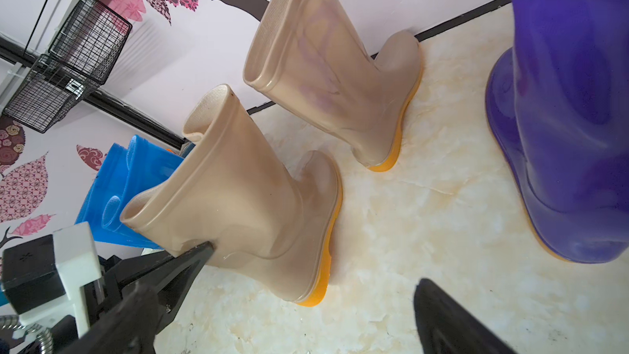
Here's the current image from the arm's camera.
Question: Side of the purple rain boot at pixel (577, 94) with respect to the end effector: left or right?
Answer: Right.

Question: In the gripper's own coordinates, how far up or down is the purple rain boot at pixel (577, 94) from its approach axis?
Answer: Up: 46 mm.

